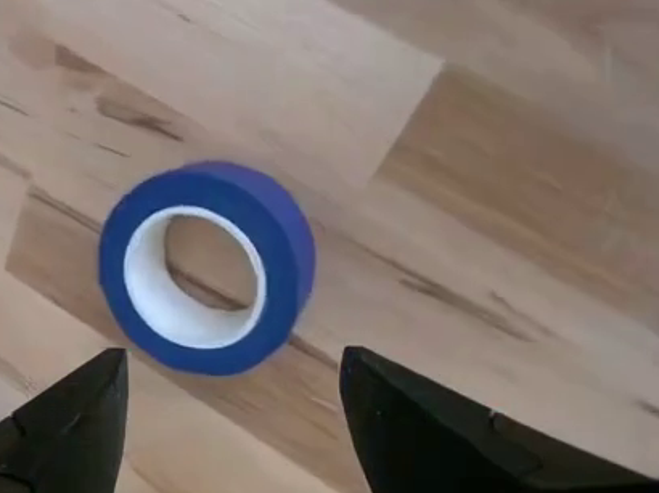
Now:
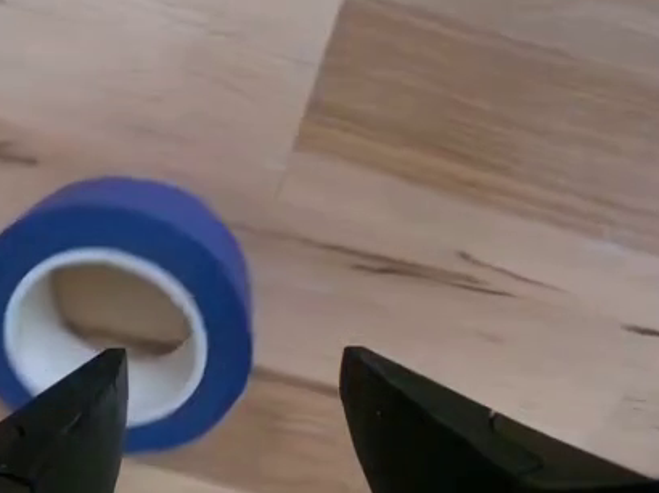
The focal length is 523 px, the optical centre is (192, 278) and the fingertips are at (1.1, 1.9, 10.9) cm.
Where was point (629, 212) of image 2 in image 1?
[658, 298]
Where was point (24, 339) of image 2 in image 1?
[133, 267]
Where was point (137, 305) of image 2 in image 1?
[223, 263]
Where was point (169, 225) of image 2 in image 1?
[264, 209]
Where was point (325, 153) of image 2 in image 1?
[400, 184]
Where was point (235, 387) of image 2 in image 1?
[274, 343]
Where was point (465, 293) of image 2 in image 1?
[489, 328]
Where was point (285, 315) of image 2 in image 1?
[335, 304]
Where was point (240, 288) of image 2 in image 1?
[303, 273]
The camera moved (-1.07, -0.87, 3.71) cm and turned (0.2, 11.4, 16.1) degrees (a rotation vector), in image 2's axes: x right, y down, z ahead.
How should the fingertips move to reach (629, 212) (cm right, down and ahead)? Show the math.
Match in image 1: (658, 298)
Lens distortion: small
Corrected for the turn = (658, 298) rotated by (-0.2, -11.4, -16.1) degrees = (488, 198)
Disparity in x = 488 − 629 = -141 px
Pixels from centre = 488 − 192 = 296 px
Depth = (focal length × move right − pixels from centre × move ahead) / disparity = (523 × (-1.07) − 296 × 3.71) / (-141) = (-559.61 − 1098.16) / (-141) = -1657.77 / (-141) = 11.8 cm
Right of the camera = (x − centre x) × depth / focal length = (629 − 192) × 11.8 / 523 = 9.9 cm
Down from the camera = (y − centre y) × depth / focal length = (212 − 278) × 11.8 / 523 = -1.5 cm
Offset = (right, down, depth) − fingertips = (9.9, -1.5, 11.8) − (1.1, 1.9, 10.9) = (8.8, -3.4, 0.9) cm
Between the fingers? no
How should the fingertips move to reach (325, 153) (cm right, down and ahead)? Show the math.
Match in image 1: (400, 184)
Lens distortion: small
Corrected for the turn = (400, 184) rotated by (-0.2, -11.4, -16.1) degrees = (257, 153)
Disparity in x = 257 − 325 = -68 px
Pixels from centre = 257 − 192 = 65 px
Depth = (focal length × move right − pixels from centre × move ahead) / disparity = (523 × (-1.07) − 65 × 3.71) / (-68) = (-559.61 − 241.15) / (-68) = -800.76 / (-68) = 11.8 cm
Right of the camera = (x − centre x) × depth / focal length = (325 − 192) × 11.8 / 523 = 3.0 cm
Down from the camera = (y − centre y) × depth / focal length = (153 − 278) × 11.8 / 523 = -2.8 cm
Offset = (right, down, depth) − fingertips = (3.0, -2.8, 11.8) − (1.1, 1.9, 10.9) = (1.9, -4.7, 0.9) cm
Between the fingers? no
